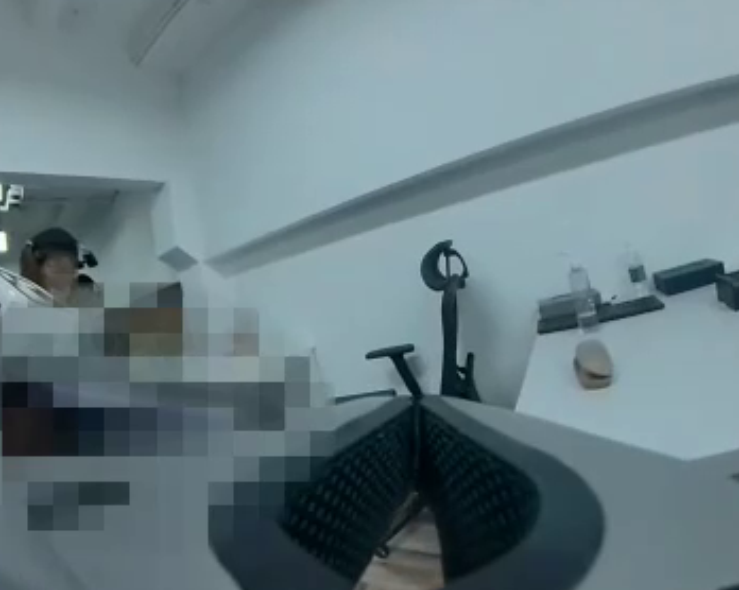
Estimate the true distance between point column 253, row 289 and point column 342, row 43. Give it in meters.
1.70 metres.

Of point column 342, row 43 and point column 173, row 139, which lies nearer to the camera?
Point column 342, row 43.

Distance of point column 200, row 306 relative to point column 597, row 22? Give it in meters.
2.94 metres.

Verify: point column 200, row 306 has smaller depth from the camera than point column 597, row 22.
No.

